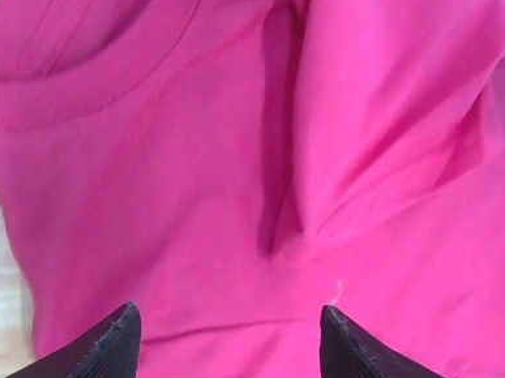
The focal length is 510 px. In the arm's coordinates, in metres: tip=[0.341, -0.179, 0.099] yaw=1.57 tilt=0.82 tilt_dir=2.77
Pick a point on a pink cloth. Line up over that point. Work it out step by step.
Pink cloth: pixel (239, 133)
Going straight down, the gripper lands at: (161, 277)
Error right in the picture ≈ 0.036 m
Error up in the picture ≈ 0.065 m
Picture right, in the arm's axes = (cos(yaw), sin(yaw)) = (cos(1.57), sin(1.57)) = (0.001, 1.000)
Picture up, in the arm's axes = (-sin(yaw), cos(yaw)) = (-1.000, 0.001)
Move = error right × picture right + error up × picture up = 0.036 × (0.001, 1.000) + 0.065 × (-1.000, 0.001) = (-0.065, 0.036) m
Target = tip + move = (0.341, -0.179) + (-0.065, 0.036) = (0.276, -0.143) m
Distance to move = √((-0.065)² + 0.036²) = 0.074 m
Lined up before moving (within 0.02 m)? 0.074 ≥ 0.02, so no
